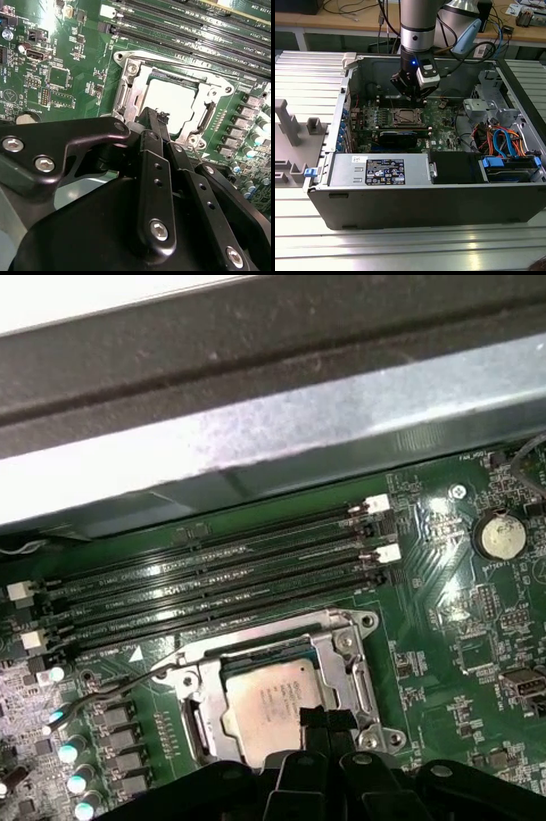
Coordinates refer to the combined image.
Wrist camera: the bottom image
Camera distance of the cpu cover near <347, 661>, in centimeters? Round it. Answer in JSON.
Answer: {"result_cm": 20}
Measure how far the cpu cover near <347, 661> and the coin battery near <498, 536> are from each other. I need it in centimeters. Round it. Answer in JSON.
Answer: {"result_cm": 9}
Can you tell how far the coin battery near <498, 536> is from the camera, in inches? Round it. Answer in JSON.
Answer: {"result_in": 8}
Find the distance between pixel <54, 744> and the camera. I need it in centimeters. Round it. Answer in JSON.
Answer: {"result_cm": 20}
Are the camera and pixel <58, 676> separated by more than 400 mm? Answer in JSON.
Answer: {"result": false}
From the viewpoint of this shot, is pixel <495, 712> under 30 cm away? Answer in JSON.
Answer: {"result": true}
